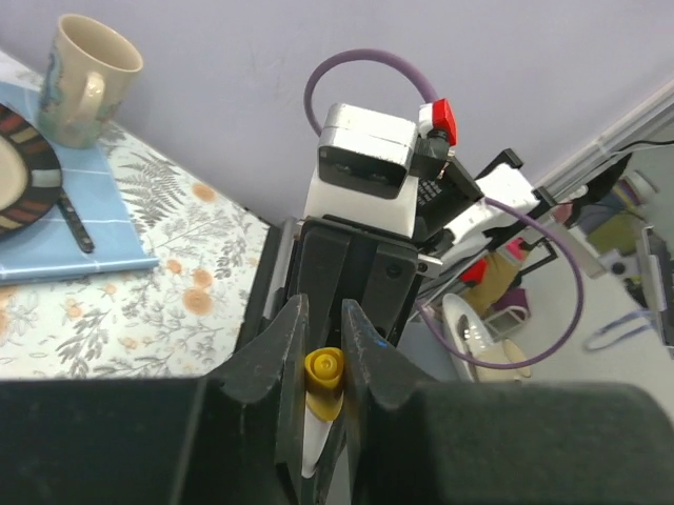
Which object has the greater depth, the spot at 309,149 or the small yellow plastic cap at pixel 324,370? the spot at 309,149
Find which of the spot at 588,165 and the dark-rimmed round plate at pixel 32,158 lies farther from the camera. the spot at 588,165
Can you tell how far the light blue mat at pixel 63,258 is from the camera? 435 mm
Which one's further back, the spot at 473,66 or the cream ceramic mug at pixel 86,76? the spot at 473,66
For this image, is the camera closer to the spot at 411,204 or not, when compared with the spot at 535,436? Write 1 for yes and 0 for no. 0
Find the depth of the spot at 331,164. 194 mm
